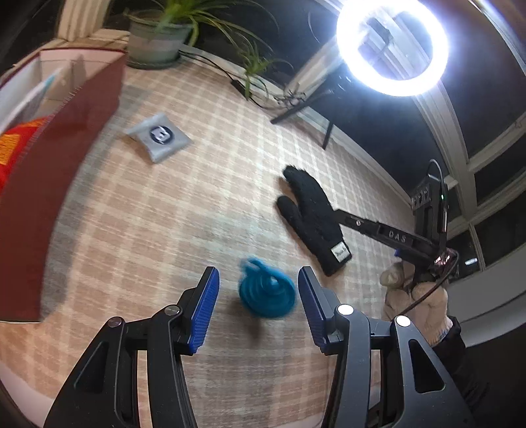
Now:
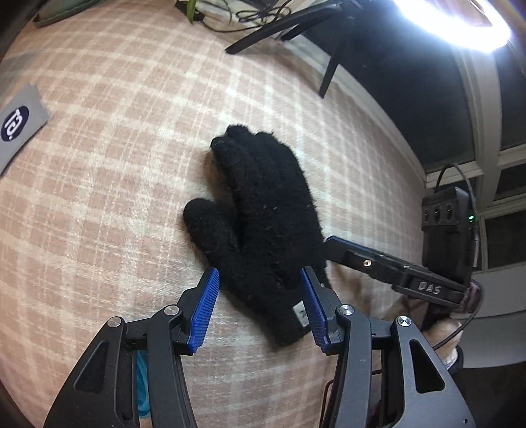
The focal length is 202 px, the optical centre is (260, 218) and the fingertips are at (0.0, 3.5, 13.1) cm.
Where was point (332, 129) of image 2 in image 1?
[333, 169]
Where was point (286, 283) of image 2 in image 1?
[325, 237]
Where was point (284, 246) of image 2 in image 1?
[321, 220]
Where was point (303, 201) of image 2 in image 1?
[326, 202]
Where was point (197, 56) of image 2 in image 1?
[258, 125]
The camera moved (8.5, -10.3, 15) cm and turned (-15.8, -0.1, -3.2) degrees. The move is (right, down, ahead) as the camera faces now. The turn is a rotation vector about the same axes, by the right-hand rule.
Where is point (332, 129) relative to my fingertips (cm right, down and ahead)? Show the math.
In image 1: (333, 169)
Lens distortion: too large to triangulate
Depth by eye ≈ 27.7 cm
Right of the camera ≈ 11.1 cm
Down from the camera ≈ -13.7 cm
Offset = (right, down, depth) − fingertips = (11.1, -13.7, 27.7) − (0.0, 3.5, 13.1) = (11.1, -17.2, 14.6) cm
Would the fingertips close on that exact spot? no
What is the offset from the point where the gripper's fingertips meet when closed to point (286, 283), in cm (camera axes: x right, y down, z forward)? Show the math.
In image 1: (325, 237)
Lens distortion: small
Without the rotation = (325, 237) rotated by (15.8, 0.1, 3.2) degrees = (326, 185)
Disparity in y = 185 − 283 = -98 px
Pixels from centre = 185 − 218 = -33 px
Depth = (focal length × move down − pixels from centre × move ahead) / disparity = (202 × (-10.3) − (-33) × 15) / (-98) = (-2080.6 − (-495)) / (-98) = -1585.6 / (-98) = 16.2 cm
Right of the camera ≈ 2.1 cm
Down from the camera ≈ 5.4 cm
Offset = (right, down, depth) − fingertips = (2.1, 5.4, 16.2) − (0.0, 3.5, 13.1) = (2.1, 1.9, 3.1) cm
Would the fingertips close on that exact spot? no
